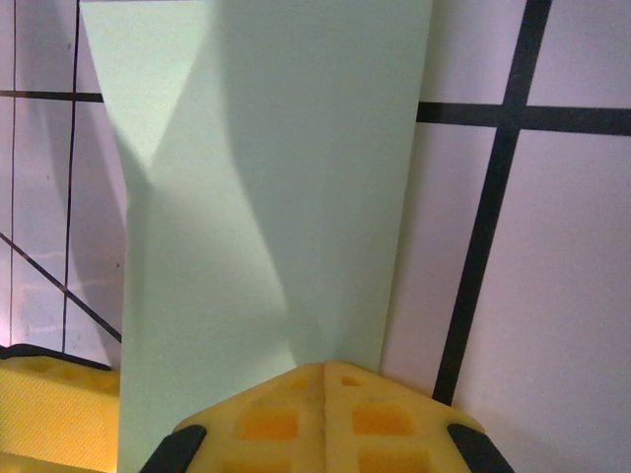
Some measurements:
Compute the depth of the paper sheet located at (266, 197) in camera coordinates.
The paper sheet located at (266, 197) sits about 10.3 centimeters away.
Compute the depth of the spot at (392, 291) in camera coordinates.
The spot at (392, 291) sits about 8.4 centimeters away.
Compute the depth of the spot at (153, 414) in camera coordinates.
The spot at (153, 414) sits about 13.9 centimeters away.
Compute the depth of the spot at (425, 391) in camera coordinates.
The spot at (425, 391) sits about 8.0 centimeters away.
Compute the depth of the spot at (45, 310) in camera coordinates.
The spot at (45, 310) sits about 22.9 centimeters away.
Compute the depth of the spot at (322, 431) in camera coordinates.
The spot at (322, 431) sits about 6.2 centimeters away.
